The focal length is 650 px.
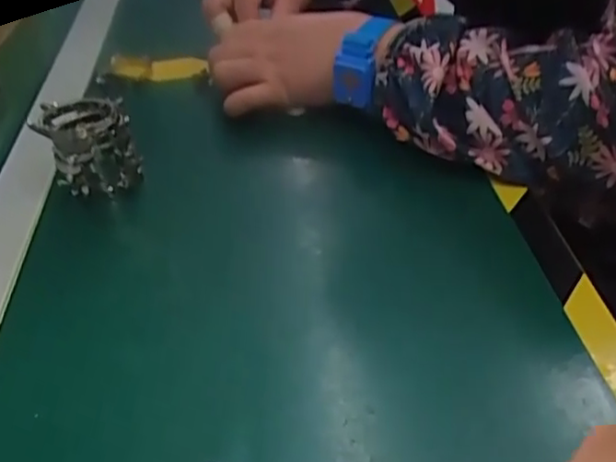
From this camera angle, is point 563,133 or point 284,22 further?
point 284,22

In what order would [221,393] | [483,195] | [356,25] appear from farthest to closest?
[221,393]
[356,25]
[483,195]

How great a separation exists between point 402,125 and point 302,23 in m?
0.111

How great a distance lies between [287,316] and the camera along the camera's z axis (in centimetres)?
49.5

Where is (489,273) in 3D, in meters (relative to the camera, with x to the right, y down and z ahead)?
(0.125, 0.030, 0.447)

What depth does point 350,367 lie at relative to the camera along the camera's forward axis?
0.496m

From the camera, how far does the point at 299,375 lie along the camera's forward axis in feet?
1.649

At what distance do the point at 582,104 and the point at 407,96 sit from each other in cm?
10.3

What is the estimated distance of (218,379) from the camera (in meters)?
0.501

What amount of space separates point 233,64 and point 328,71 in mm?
70

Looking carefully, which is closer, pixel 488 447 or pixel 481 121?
pixel 481 121

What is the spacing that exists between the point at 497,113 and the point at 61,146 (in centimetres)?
26.2

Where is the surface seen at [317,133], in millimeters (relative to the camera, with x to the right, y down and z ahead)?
(7, -70, 469)

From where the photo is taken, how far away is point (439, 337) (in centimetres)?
47.9

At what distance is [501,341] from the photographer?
1.539ft

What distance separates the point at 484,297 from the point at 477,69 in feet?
0.527

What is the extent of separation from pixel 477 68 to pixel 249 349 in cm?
26.2

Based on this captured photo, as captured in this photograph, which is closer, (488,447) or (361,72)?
(361,72)

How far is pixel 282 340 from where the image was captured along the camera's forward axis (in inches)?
19.68

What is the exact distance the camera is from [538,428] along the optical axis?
47.8cm

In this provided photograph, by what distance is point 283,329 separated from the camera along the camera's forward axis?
49.8 centimetres

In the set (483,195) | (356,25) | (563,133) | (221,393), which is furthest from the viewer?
(221,393)

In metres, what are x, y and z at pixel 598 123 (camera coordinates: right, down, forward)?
(0.157, -0.058, 0.348)
